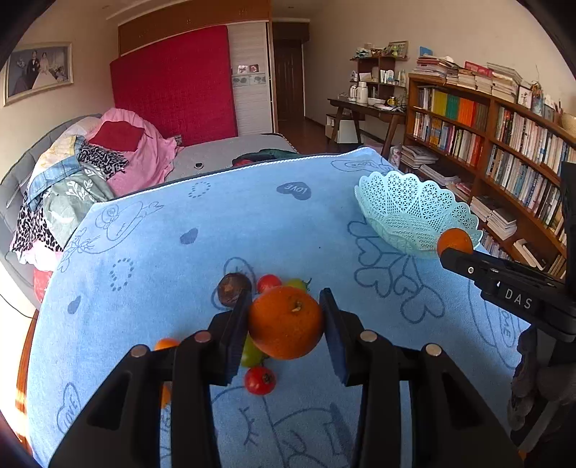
The real-world distance between the blue towel @ x=202, y=223 and the orange @ x=285, y=322 is approximately 30.5 cm.
Comparing the blue towel @ x=202, y=223 and the orange @ x=285, y=322, the smaller distance from the camera belongs to the orange.
From the viewpoint of this photo, pixel x=357, y=97 is 191.8 cm away.
Pixel x=144, y=240 has a depth from the camera of 32.3 cm.
For pixel x=374, y=288 versus pixel x=309, y=337, the deeper object is pixel x=374, y=288.
The depth of pixel x=391, y=149 minus the depth of pixel x=263, y=426 comes out to 160.4 cm.
